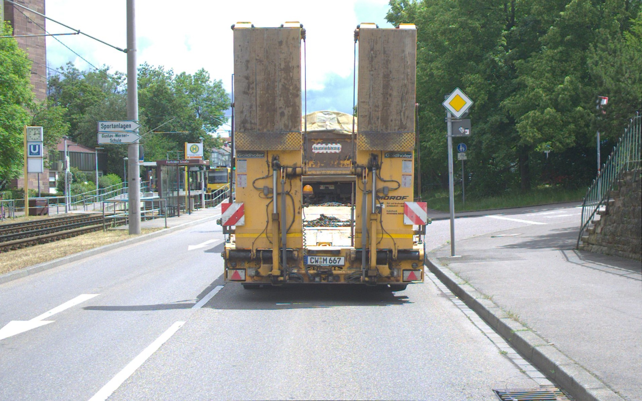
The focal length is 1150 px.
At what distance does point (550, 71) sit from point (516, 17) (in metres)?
6.34

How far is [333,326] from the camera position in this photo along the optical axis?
1228 cm

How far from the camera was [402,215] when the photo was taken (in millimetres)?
13969

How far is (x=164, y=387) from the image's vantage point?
28.0 feet

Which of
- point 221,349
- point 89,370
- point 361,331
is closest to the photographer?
point 89,370

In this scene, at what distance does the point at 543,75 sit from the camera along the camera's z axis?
4502 centimetres

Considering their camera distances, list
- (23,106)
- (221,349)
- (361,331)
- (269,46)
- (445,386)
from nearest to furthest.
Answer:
(445,386) → (221,349) → (361,331) → (269,46) → (23,106)

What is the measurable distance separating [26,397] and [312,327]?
14.4ft

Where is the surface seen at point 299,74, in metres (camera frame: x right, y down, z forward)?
(-0.23, -1.45, 13.67)

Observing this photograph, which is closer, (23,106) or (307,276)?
(307,276)

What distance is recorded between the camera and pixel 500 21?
49.7 metres

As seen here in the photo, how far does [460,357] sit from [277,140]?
4564 mm

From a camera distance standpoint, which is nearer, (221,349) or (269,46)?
(221,349)

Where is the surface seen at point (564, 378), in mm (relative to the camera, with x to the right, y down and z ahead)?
(1861, 1367, 8676)

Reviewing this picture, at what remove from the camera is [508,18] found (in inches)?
1945

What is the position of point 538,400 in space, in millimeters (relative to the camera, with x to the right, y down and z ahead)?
(1567, 1448, 8188)

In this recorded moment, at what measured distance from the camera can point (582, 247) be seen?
22078 mm

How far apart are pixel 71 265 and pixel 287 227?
8.14 metres

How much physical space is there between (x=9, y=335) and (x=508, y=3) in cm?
4124

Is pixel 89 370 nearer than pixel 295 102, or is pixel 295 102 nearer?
pixel 89 370

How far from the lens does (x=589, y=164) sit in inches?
1845

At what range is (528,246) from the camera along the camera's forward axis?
23.0 metres

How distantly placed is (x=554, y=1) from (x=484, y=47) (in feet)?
18.5
